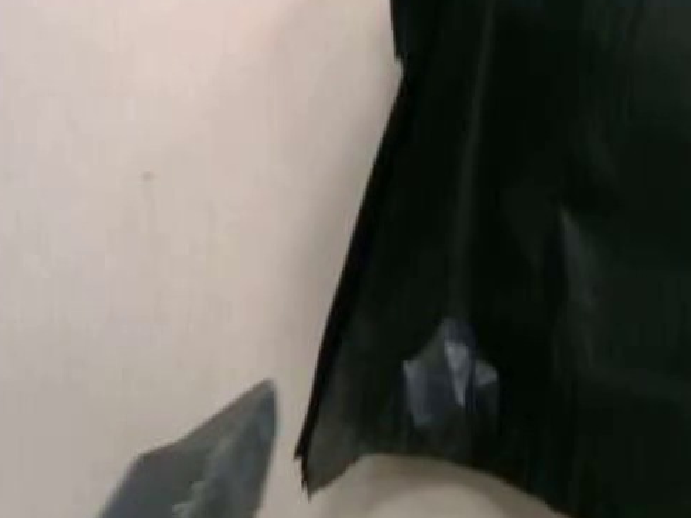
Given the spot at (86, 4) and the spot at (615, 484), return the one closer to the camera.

The spot at (615, 484)

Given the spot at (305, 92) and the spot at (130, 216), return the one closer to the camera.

The spot at (305, 92)

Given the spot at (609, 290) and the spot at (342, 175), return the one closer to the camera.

The spot at (609, 290)

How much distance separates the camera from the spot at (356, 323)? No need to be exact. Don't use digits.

Forty-three centimetres

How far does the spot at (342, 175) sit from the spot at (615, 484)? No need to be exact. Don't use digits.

Twenty-five centimetres

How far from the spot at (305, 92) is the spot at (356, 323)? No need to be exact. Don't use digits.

Sixteen centimetres

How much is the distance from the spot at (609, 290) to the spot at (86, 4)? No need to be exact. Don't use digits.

Forty-six centimetres

